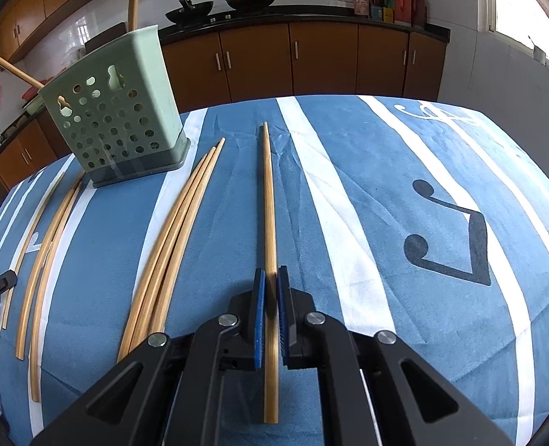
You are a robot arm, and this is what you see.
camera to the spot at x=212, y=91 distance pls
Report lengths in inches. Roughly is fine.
Depth: 46in.

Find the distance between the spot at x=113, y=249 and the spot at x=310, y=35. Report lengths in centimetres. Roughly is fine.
About 138cm, straight-line.

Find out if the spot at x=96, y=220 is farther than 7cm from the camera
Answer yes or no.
Yes.

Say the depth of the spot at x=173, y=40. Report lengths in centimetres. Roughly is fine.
It's about 86cm away.

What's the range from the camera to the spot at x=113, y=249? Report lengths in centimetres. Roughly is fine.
Approximately 16cm.

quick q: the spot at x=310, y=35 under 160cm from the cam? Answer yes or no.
Yes.

